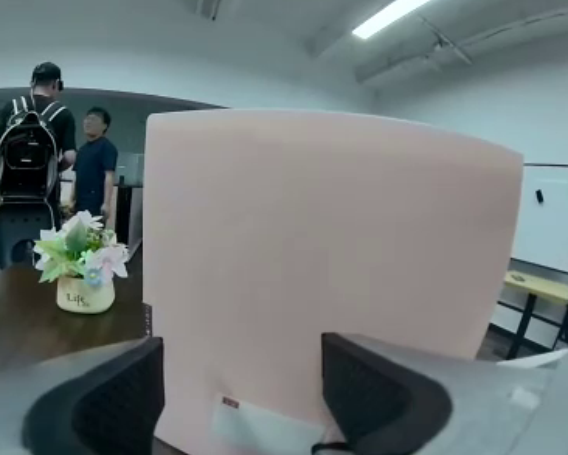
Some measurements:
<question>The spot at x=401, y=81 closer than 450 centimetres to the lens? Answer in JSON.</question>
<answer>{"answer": true}</answer>
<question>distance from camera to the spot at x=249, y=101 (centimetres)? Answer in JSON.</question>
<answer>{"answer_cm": 275.9}</answer>
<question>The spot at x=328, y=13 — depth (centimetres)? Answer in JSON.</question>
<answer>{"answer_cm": 226.6}</answer>
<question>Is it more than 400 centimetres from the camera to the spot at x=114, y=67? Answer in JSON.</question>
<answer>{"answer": false}</answer>
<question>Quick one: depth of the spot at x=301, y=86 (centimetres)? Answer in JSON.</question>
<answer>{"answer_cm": 302.6}</answer>
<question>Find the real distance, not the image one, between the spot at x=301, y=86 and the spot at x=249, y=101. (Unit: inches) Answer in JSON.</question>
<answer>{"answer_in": 33.2}</answer>
